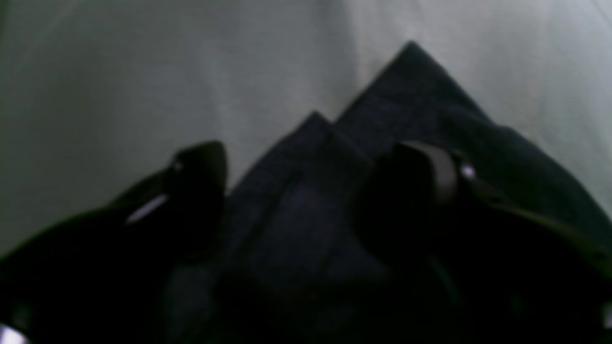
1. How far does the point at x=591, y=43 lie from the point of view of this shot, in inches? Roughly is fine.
7 in from the camera.
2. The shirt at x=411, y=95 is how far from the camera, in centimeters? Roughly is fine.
The shirt at x=411, y=95 sits about 13 cm away.
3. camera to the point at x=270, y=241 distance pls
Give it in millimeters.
The depth is 98 mm.
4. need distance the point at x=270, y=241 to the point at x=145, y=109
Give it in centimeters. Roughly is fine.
Just about 8 cm.
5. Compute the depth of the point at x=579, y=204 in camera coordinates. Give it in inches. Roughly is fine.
5 in from the camera.
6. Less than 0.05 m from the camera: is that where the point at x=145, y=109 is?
No
